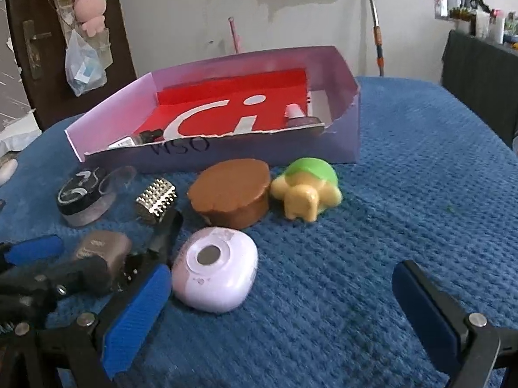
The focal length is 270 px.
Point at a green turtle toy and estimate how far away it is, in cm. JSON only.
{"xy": [307, 188], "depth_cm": 16.7}
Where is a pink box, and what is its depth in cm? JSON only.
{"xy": [161, 157], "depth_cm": 23.5}
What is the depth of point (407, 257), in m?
0.144
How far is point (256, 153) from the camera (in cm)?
22.6
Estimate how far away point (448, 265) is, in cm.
13.3
